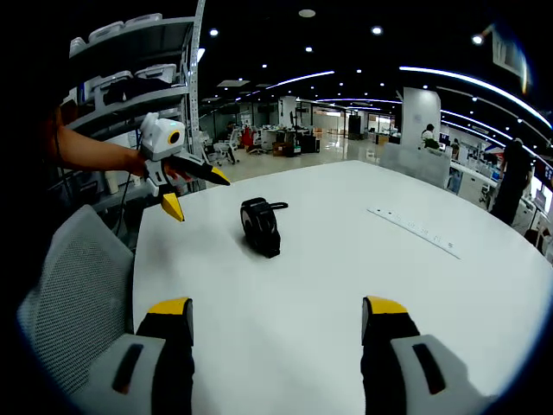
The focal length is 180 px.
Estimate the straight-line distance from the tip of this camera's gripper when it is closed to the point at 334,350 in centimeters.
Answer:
12.1

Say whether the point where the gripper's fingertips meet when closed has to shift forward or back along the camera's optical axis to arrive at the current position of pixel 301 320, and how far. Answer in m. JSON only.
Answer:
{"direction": "forward", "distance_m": 0.080}

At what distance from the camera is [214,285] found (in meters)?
0.256

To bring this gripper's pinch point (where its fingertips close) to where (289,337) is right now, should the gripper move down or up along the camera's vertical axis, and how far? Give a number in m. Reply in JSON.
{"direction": "down", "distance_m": 0.087}

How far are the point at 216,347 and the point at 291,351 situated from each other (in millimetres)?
89

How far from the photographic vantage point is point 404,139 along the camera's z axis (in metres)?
4.324

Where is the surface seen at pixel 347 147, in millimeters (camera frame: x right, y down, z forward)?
(2023, -1969, 4932)

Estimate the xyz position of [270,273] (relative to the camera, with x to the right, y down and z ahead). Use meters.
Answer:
(-0.016, 0.096, 0.281)

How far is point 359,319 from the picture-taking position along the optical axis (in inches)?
7.75

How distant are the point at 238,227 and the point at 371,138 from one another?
20.635 feet

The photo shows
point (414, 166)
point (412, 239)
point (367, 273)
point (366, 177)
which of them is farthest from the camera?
point (414, 166)

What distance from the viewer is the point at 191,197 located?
56.9 centimetres

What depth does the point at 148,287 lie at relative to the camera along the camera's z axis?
23.4 cm

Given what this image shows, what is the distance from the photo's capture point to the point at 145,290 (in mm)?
226

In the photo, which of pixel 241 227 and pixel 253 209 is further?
pixel 241 227

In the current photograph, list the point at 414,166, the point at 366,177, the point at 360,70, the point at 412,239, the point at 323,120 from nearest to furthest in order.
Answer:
the point at 412,239, the point at 366,177, the point at 414,166, the point at 360,70, the point at 323,120

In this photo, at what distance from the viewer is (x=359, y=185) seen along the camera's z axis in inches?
25.40

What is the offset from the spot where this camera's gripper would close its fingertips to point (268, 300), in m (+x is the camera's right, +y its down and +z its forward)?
(-0.020, 0.059, 0.109)

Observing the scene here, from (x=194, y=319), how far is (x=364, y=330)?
0.223 m

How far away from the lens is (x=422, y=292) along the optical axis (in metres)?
0.211

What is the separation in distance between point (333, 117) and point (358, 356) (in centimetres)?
633.1

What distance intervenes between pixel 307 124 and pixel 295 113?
1.743 ft

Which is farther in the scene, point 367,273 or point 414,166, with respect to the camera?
point 414,166

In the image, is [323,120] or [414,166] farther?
[323,120]

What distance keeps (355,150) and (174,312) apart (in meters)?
5.496

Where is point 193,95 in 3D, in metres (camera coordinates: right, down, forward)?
(-0.486, -0.662, 0.785)

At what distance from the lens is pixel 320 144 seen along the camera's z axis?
527.7cm
